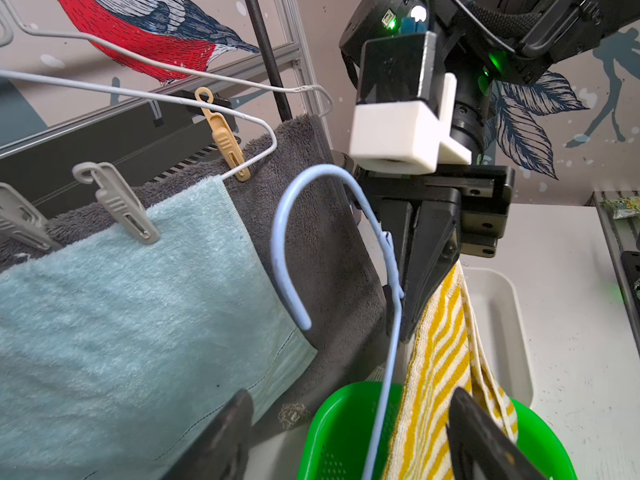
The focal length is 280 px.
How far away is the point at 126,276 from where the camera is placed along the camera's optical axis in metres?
0.23

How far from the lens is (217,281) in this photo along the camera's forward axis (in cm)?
26.3

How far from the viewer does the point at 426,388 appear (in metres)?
0.21

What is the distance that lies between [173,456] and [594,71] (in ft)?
2.90

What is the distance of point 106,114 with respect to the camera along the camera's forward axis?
1.456ft

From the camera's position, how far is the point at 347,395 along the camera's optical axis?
1.181 ft

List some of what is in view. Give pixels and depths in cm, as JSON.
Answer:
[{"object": "tan peg", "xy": [225, 138], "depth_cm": 24.2}, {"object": "dark grey towel", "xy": [327, 234], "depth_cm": 32.8}, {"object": "light blue towel", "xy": [98, 317], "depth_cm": 23.3}]

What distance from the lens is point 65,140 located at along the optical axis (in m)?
0.41

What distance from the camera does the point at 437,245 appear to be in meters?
0.16

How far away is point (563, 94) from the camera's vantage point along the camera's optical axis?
0.54 meters

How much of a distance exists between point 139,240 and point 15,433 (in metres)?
0.18

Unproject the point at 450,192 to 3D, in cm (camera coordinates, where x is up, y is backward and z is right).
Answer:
(2.6, -16.1, 7.7)

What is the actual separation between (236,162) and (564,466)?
401 mm

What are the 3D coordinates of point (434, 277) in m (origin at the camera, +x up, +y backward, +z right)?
(-0.024, -0.188, 0.079)

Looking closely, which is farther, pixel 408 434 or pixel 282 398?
pixel 282 398

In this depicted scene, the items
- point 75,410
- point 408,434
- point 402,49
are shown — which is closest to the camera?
point 402,49

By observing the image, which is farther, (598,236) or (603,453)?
(598,236)

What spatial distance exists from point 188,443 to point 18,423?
144mm
